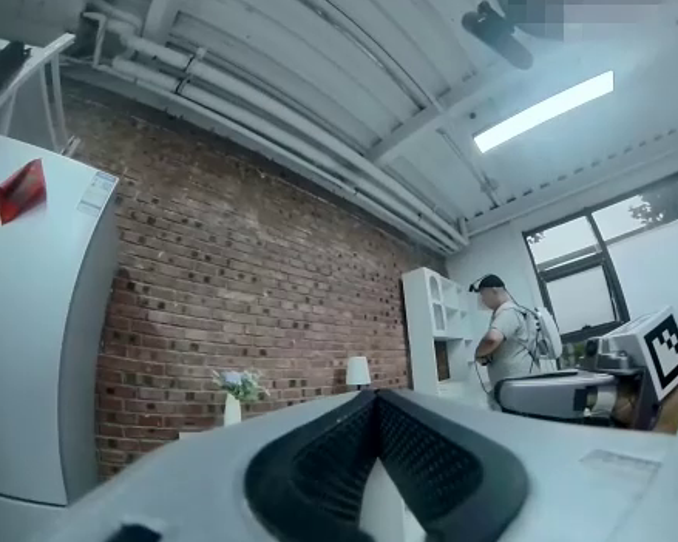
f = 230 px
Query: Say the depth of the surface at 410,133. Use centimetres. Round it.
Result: 167 centimetres
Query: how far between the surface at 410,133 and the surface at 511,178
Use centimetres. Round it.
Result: 151 centimetres
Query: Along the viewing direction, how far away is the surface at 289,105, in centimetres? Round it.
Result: 162 centimetres
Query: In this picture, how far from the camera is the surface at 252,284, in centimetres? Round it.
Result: 133 centimetres
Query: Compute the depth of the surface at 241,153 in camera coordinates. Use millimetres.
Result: 1546 millimetres
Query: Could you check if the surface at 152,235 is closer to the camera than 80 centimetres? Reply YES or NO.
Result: NO
